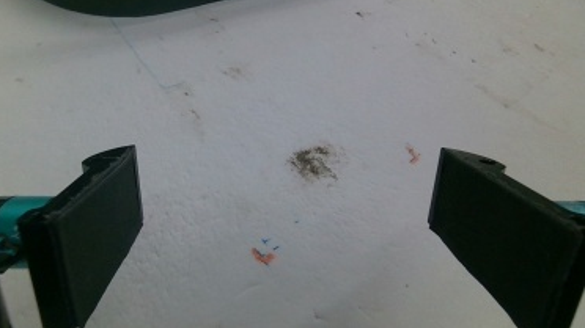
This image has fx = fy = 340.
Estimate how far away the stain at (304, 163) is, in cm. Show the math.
Real span ≈ 2.1 cm
Endpoints: (288, 163), (329, 163)
Span in pixels = 329 - 288 = 41 px
Depth = focal length × real span / span in pixels = 340 × 2.1 / 41 = 17.4 cm
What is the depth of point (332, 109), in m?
0.194
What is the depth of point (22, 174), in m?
0.143
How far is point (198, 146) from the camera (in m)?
0.165
